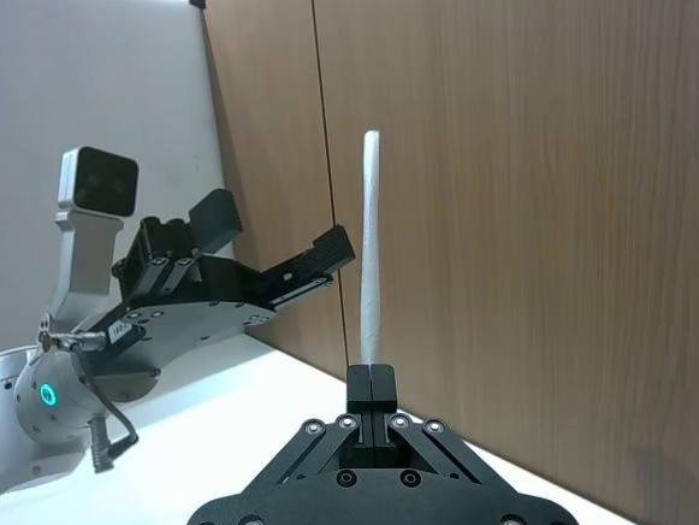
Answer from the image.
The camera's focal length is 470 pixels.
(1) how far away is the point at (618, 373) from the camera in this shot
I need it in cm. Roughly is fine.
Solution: About 42 centimetres.
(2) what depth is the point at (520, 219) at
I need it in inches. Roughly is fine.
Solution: About 18 inches.
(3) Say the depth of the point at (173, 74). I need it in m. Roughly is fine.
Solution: About 0.88 metres.
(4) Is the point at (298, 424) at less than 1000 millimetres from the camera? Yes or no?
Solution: Yes.
